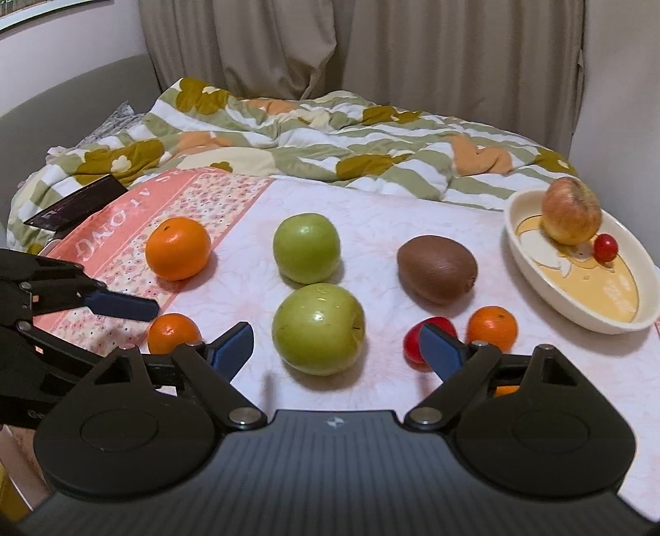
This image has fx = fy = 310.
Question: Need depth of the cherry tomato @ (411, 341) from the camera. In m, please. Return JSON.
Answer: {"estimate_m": 0.181}

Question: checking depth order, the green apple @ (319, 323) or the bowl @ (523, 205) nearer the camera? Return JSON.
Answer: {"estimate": "green apple"}

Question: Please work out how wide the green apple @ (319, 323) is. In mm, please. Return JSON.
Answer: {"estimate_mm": 52}

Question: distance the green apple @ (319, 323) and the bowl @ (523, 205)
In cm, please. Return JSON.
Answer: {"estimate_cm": 25.8}

